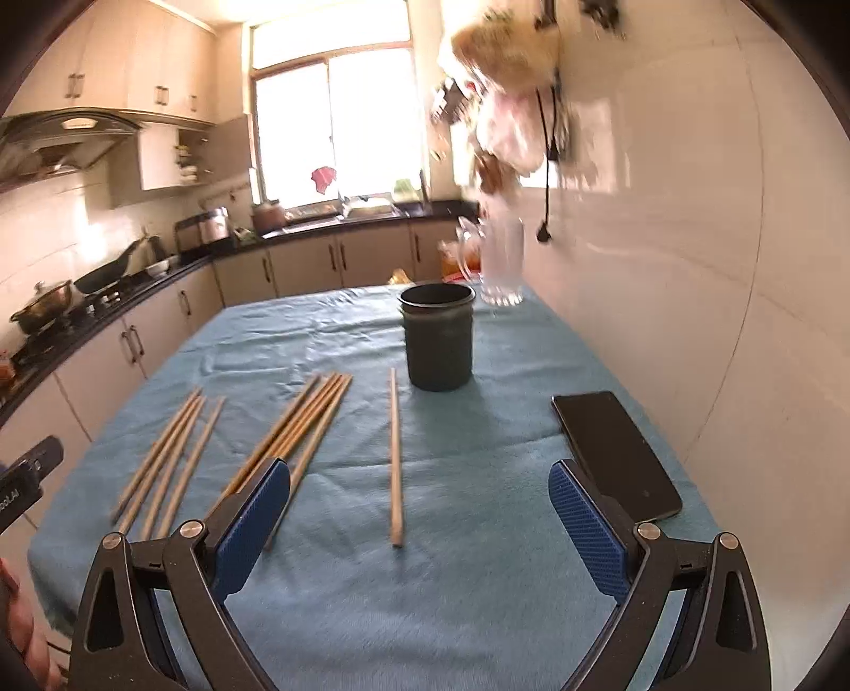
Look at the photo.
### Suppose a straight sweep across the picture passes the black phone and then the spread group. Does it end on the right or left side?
Left.

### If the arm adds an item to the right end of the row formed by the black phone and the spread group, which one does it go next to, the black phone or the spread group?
The black phone.

